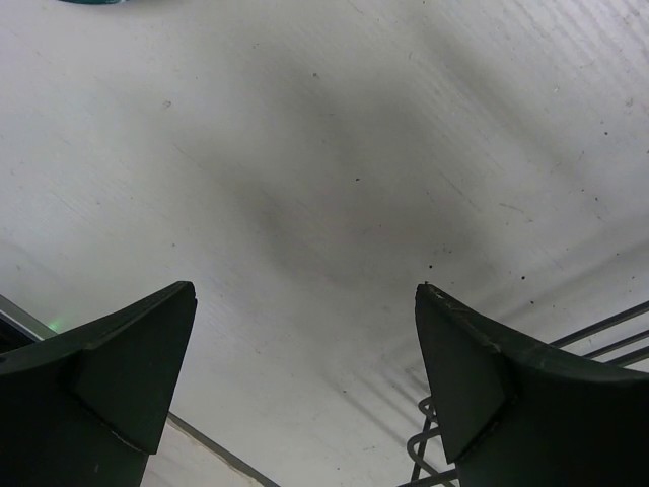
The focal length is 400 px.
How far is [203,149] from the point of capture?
0.649 feet

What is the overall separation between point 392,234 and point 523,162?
0.065 meters

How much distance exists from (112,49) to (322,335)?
18.6cm

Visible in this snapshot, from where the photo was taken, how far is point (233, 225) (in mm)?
218

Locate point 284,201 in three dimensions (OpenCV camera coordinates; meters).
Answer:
(-0.016, -0.023, 0.201)

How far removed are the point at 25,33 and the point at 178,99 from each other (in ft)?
0.269

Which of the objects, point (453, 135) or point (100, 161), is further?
point (100, 161)

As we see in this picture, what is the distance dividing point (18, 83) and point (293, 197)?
0.156 meters

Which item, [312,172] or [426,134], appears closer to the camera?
[426,134]

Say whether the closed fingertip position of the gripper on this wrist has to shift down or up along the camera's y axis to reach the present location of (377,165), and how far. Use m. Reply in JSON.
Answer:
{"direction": "up", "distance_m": 0.053}

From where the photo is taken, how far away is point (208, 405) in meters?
0.319

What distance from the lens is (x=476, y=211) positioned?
17.8cm

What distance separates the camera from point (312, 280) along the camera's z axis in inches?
8.80

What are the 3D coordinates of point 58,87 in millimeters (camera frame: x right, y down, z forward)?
(-132, -81, 201)

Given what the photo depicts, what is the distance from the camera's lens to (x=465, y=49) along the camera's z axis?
0.481ft

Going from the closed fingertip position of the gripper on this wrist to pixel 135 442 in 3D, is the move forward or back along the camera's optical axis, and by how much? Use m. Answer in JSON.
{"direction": "back", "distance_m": 0.045}

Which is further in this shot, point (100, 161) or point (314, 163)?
point (100, 161)

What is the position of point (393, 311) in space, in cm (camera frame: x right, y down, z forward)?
(4.3, 3.6, 22.0)

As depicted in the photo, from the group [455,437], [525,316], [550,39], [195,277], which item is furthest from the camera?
[195,277]

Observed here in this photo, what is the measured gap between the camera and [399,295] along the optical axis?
8.41 inches

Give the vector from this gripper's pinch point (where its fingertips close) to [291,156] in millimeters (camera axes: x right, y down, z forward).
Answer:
(-7, -59, 38)

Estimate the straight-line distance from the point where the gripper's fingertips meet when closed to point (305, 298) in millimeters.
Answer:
83

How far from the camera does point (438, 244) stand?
0.628ft

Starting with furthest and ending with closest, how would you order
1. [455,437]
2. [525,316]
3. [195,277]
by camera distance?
[195,277] > [525,316] > [455,437]

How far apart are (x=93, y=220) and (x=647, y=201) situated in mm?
283

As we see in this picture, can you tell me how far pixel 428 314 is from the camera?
0.427ft

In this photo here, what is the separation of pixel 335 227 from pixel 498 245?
0.077m
